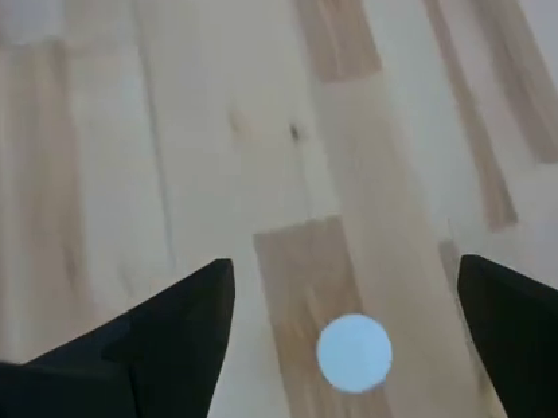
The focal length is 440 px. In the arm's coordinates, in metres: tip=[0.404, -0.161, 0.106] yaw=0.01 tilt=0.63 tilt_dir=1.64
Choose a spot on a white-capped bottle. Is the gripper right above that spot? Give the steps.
White-capped bottle: pixel (354, 352)
Where the gripper would land: (334, 301)
Error right in the picture ≈ 0.005 m
Error up in the picture ≈ -0.022 m
Picture right, in the arm's axes = (cos(yaw), sin(yaw)) = (cos(0.01), sin(0.01)) = (1.000, 0.010)
Picture up, in the arm's axes = (-sin(yaw), cos(yaw)) = (-0.010, 1.000)
Move = error right · picture right + error up · picture up = 0.005 · (1.000, 0.010) + (-0.022) · (-0.010, 1.000) = (0.005, -0.022) m
Goal = tip + move = (0.404, -0.161) + (0.005, -0.022) = (0.409, -0.183) m
Distance to move = √(0.005² + (-0.022)²) = 0.023 m
Lined up (within 0.02 m)? 0.023 ≥ 0.02, so no
